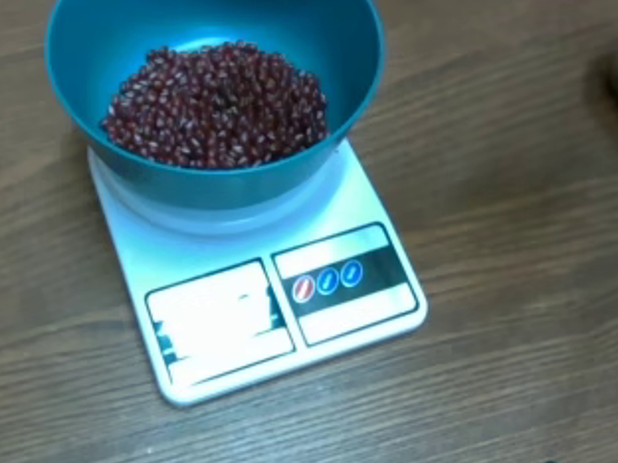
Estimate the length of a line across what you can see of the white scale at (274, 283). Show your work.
Actual size ≈ 15.1 cm
Opposite edges: (128, 283), (378, 200)
Size in the image = √((378 - 128)² + (283 - 200)²) = 263 px
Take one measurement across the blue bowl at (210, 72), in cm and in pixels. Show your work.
Actual size ≈ 16.7 cm
Opposite edges: (49, 20), (355, 119)
Size in the image = √((355 - 49)² + (119 - 20)²) = 322 px
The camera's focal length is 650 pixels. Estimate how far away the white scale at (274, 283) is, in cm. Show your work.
Depth = focal length · actual size / size in the image = 650 · 15.1 / 263 = 37.3 cm
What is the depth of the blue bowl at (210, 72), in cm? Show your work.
Depth = focal length · actual size / size in the image = 650 · 16.7 / 322 = 33.7 cm
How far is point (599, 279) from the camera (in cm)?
37.7
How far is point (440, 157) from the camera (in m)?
0.41
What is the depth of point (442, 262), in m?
0.38
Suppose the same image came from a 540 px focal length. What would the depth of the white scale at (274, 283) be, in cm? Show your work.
Depth = focal length · actual size / size in the image = 540 · 15.1 / 263 = 31.0 cm
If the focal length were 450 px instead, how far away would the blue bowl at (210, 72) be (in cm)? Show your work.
Depth = focal length · actual size / size in the image = 450 · 16.7 / 322 = 23.3 cm
